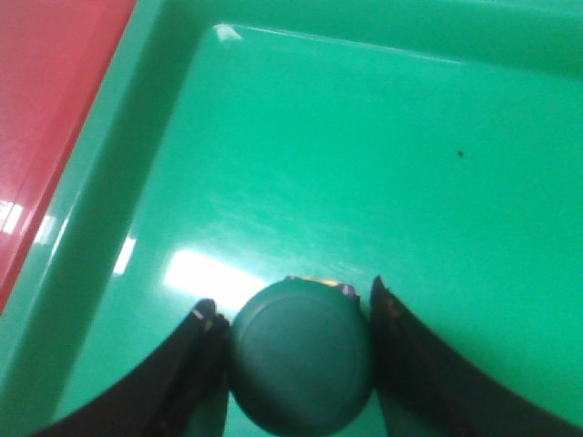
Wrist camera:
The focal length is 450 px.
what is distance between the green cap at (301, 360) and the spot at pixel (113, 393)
About 4.0 cm.
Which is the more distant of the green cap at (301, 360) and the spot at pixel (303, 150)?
The spot at pixel (303, 150) lies farther out.
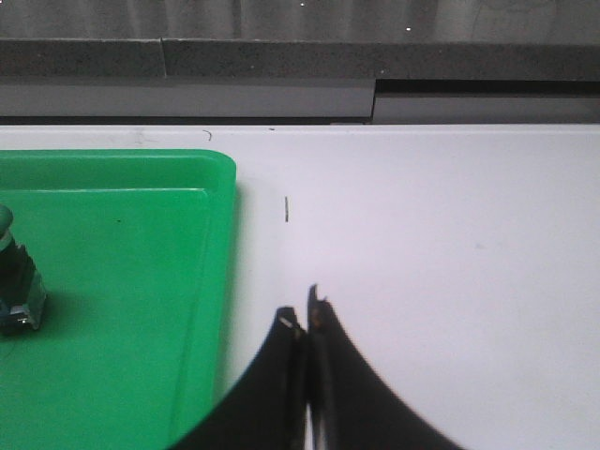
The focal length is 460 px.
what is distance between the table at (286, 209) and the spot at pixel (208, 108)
About 19.5 cm.
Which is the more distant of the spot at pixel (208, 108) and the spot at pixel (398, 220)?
The spot at pixel (208, 108) lies farther out.
